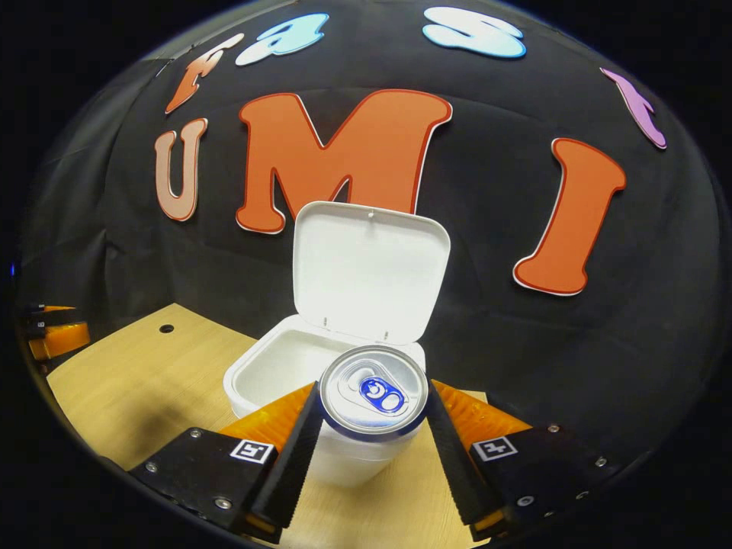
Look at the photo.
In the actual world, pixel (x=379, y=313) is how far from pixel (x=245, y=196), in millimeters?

Around 320 mm

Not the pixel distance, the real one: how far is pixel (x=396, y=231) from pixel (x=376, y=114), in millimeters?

Around 193 mm

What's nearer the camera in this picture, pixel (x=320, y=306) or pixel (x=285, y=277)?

Pixel (x=320, y=306)

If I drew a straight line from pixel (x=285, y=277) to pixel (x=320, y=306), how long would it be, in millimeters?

Around 153 mm

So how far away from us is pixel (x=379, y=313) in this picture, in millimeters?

Around 318 mm

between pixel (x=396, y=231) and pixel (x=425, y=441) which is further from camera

Pixel (x=425, y=441)

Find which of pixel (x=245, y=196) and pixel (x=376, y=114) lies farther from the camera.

Pixel (x=245, y=196)

